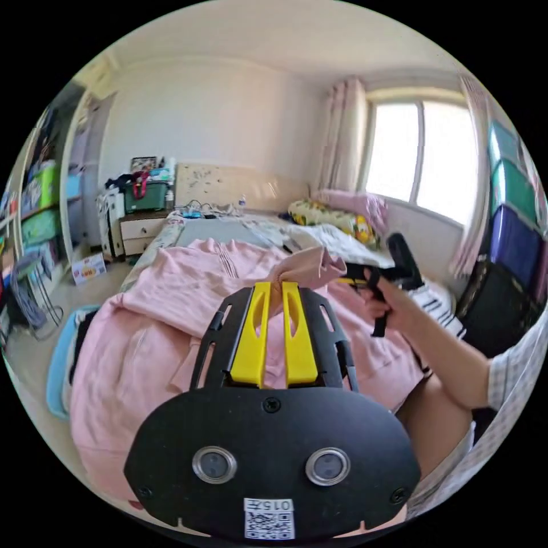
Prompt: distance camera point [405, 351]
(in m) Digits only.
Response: 0.307

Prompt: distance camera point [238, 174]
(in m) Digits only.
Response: 2.100

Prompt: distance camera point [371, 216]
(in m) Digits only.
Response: 1.439

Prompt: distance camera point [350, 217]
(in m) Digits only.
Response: 1.402

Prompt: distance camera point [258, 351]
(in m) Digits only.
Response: 0.071

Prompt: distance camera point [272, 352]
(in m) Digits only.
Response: 0.251

